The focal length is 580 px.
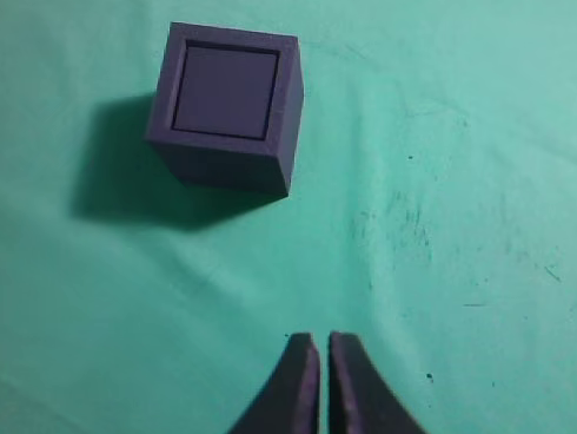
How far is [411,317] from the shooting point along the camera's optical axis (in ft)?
1.315

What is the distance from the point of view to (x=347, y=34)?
0.460 metres

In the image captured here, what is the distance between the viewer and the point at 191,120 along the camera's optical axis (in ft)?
1.183

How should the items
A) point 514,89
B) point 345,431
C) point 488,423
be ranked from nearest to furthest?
point 345,431 → point 488,423 → point 514,89

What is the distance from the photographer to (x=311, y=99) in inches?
17.59

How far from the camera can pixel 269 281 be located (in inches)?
16.11

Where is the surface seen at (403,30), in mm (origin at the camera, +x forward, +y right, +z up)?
(458, 92, 150)

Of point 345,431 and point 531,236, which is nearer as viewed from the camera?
point 345,431

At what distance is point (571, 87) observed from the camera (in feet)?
1.430

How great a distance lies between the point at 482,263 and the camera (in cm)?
40.7

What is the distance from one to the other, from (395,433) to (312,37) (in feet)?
1.377

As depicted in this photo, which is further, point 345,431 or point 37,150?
point 37,150

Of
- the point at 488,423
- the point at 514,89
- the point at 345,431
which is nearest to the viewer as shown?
the point at 345,431

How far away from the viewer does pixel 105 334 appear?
0.410 meters

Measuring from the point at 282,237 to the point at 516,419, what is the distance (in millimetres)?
199

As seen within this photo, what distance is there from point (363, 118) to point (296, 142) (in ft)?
0.193

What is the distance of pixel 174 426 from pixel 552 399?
25.1 cm

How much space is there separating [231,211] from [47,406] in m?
0.177

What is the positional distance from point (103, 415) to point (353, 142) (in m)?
0.258

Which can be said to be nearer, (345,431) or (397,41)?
(345,431)

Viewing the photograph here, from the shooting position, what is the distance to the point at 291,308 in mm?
403

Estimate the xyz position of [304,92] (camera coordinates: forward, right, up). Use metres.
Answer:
(0.448, 0.012, 0.097)

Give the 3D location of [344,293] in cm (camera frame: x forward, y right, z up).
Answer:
(40.5, 3.9, -5.3)
